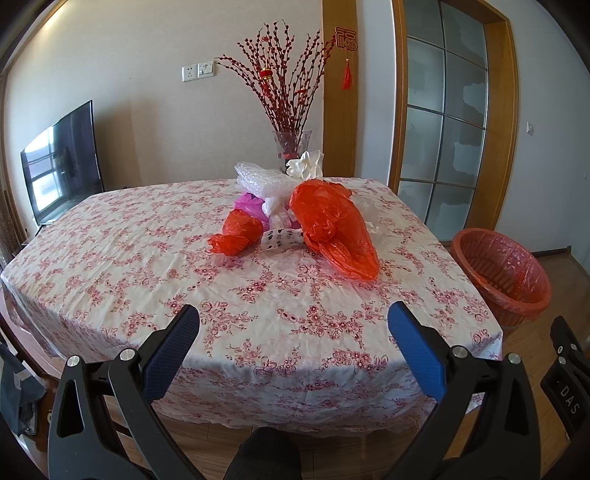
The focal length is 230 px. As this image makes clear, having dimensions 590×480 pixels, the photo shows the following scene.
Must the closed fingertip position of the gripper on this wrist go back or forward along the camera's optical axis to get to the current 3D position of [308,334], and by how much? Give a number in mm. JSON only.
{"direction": "forward", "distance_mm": 91}

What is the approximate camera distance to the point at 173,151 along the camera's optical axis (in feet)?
3.34

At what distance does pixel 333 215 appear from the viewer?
1.024 ft

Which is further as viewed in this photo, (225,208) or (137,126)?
(137,126)

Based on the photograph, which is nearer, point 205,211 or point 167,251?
point 167,251

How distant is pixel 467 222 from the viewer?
1530 millimetres

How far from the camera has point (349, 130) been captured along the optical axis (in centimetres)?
96.6

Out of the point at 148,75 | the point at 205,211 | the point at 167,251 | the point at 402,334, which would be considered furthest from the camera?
the point at 148,75

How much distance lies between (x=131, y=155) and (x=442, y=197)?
7.026 ft

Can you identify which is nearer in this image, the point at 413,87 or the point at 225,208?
the point at 225,208

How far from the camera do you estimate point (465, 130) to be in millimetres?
1167

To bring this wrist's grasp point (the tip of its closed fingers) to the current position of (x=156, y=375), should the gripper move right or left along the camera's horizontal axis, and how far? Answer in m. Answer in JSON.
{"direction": "left", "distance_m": 0.050}

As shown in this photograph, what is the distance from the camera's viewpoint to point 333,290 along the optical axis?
0.916 ft

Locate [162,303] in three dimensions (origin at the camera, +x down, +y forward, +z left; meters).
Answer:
(0.080, 0.247, 0.168)

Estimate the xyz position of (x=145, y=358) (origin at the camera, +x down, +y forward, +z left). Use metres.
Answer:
(0.043, 0.061, 0.054)

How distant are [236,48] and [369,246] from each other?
1.06 metres

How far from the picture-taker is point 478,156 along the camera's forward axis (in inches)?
49.74

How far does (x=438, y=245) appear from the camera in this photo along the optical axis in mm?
365

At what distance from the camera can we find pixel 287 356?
19.8cm

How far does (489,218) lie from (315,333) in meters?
1.81

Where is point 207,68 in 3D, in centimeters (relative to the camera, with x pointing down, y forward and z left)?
(-81.6, 79.9, 41.5)

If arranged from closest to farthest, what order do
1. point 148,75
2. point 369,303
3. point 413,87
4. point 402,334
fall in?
point 402,334 → point 369,303 → point 148,75 → point 413,87

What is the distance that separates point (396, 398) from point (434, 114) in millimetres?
1604

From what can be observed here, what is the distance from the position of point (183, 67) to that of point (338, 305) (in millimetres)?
1217

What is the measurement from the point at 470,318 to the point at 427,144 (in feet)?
4.78

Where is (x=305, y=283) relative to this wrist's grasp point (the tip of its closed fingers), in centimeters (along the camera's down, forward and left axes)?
(2.1, 15.8, -1.4)

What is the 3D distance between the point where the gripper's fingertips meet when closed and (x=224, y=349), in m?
0.12
